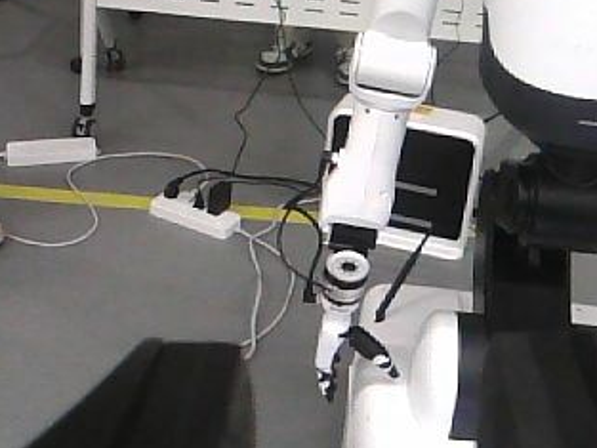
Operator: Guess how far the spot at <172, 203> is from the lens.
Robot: 2.27 meters.
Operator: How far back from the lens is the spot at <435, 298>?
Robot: 1.54 meters.
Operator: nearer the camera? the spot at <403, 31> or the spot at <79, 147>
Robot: The spot at <403, 31>.
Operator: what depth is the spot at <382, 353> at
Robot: 1.31 meters.
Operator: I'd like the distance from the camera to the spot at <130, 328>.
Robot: 1.91 meters.
